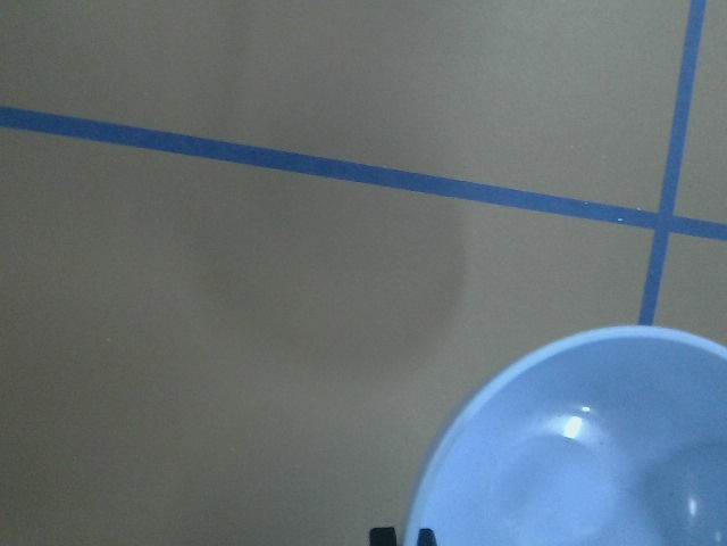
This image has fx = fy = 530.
Given the spot at <595, 407> and the spot at <232, 139>, return the one farther from the camera. Answer in a sentence. Answer: Measured from the camera, the farther of the spot at <595, 407> and the spot at <232, 139> is the spot at <232, 139>.
What's the depth of the spot at <31, 115> in this frame? Answer in a sentence. Answer: The distance between the camera and the spot at <31, 115> comes out to 25.9 centimetres.
In three-dimensional space, how far apart are the spot at <501, 88> and the spot at <302, 397>? Answer in a sentence. Answer: In the real scene, the spot at <501, 88> and the spot at <302, 397> are separated by 20.3 centimetres, point to point.
What is the distance between the camera and the spot at <302, 397>? Answer in a sentence. Answer: The spot at <302, 397> appears at a camera distance of 29.1 centimetres.
Depth of the spot at <501, 88> from the viewer? Answer in a sentence. Answer: The depth of the spot at <501, 88> is 29.1 centimetres.
